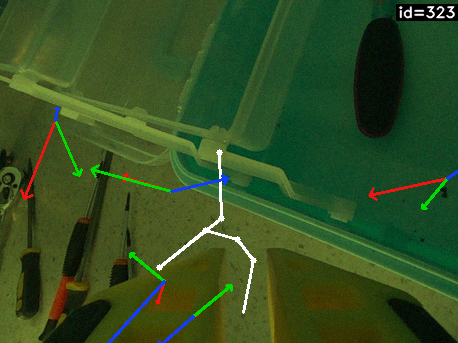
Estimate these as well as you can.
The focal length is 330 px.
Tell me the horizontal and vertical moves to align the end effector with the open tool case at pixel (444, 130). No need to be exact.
0.10 m right and 0.01 m up
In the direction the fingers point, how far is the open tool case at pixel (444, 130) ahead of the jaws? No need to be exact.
0.08 m
